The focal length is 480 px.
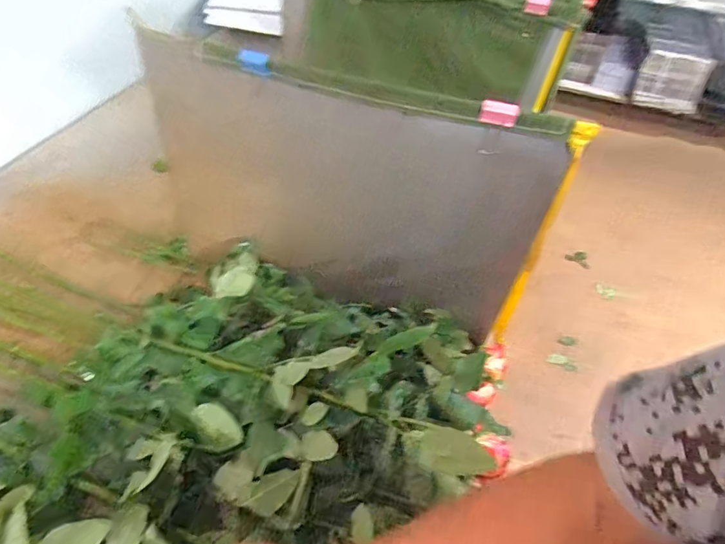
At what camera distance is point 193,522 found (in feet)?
1.739

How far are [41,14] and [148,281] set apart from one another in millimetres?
1470

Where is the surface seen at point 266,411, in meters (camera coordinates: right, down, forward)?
(-0.112, 0.160, 0.567)

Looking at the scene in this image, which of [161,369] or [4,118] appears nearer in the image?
[161,369]

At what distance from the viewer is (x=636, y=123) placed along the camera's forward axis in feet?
7.609

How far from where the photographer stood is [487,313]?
697 mm

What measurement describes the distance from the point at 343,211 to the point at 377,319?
0.160m

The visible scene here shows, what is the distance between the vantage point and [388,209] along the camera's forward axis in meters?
0.624

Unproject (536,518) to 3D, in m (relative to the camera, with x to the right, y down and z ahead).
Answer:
(0.132, 0.187, 0.382)

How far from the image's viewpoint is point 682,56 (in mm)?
2005

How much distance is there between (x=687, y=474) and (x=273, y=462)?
1.216ft

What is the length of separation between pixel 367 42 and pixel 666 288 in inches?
83.54

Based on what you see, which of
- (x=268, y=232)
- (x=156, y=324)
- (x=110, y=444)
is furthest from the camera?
(x=268, y=232)

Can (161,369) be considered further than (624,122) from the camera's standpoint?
No

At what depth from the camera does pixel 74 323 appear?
67.1cm

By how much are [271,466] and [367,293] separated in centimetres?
29.5

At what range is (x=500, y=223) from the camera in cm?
59.1

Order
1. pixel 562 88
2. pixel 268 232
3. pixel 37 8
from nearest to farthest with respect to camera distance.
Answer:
pixel 268 232 → pixel 37 8 → pixel 562 88

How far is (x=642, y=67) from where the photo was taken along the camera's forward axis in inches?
81.60

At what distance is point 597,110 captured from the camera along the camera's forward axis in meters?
2.304

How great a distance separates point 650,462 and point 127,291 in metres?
0.709

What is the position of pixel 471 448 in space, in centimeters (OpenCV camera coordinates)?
(10.8, 17.5, 49.5)

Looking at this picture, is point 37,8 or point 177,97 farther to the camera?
point 37,8
